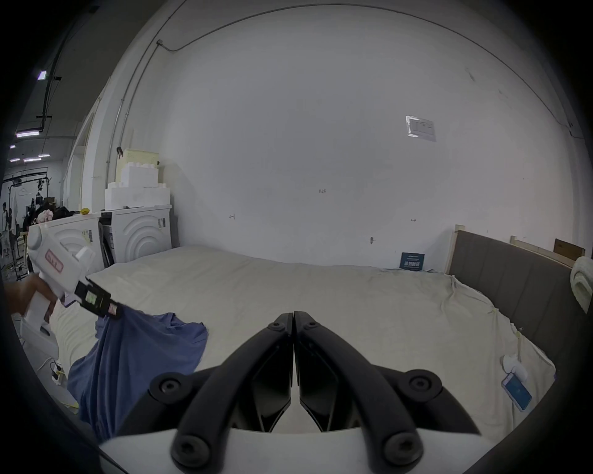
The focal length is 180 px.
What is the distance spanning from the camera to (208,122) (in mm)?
1155

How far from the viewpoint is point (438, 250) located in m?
0.954

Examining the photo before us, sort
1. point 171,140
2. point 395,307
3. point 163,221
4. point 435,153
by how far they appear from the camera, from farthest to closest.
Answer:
point 171,140 → point 163,221 → point 435,153 → point 395,307

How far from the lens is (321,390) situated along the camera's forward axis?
6.6 centimetres

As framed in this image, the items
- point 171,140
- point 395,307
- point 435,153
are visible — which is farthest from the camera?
point 171,140

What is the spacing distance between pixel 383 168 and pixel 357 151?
19.5cm

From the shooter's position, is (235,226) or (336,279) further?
(235,226)

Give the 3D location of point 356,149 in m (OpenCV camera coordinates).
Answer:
(0.373, -0.553, 0.976)

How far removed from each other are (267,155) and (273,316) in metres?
1.006

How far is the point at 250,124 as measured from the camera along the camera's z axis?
3.568ft

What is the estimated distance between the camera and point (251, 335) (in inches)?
17.38

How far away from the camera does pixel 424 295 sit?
2.098ft

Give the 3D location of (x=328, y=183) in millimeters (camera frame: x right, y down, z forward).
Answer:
(200, -336, 1055)

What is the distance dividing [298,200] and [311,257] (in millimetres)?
379

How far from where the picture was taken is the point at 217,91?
108.3 cm

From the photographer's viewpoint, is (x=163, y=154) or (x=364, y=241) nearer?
(x=364, y=241)

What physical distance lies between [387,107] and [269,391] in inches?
54.54

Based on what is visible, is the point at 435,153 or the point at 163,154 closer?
the point at 435,153

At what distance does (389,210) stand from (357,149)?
43.6 centimetres

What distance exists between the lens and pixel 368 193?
1.011 metres

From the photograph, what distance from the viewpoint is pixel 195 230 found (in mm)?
1348

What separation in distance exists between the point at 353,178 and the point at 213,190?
1.026 metres

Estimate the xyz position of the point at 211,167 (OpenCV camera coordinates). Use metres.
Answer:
(-0.676, -0.553, 1.218)
